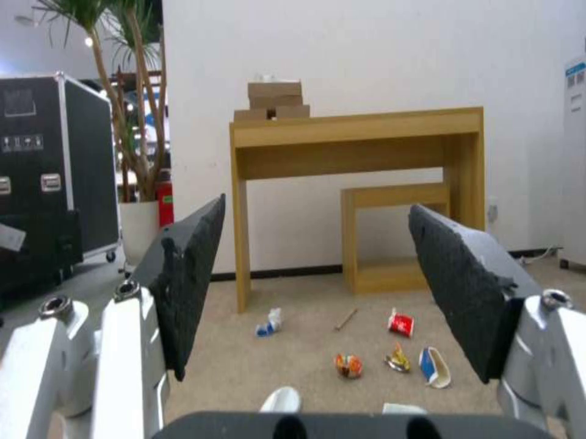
the orange wad near [349, 364] distance from lens = 0.98m.
sensor-to-spot at pixel [181, 28] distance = 2.07m.
the spot at pixel [543, 196] vs the spot at pixel [428, 160] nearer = The spot at pixel [428, 160].
